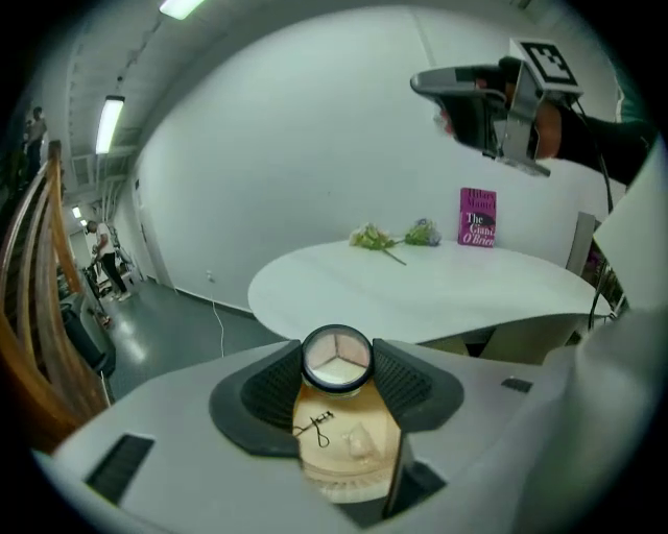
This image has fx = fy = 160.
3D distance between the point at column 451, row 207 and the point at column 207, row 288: 208.4cm
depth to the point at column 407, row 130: 49.9cm
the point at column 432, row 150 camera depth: 50.3cm
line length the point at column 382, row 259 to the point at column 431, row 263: 14.9cm
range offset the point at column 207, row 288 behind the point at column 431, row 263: 96.6cm
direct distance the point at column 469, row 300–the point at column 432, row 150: 62.2cm
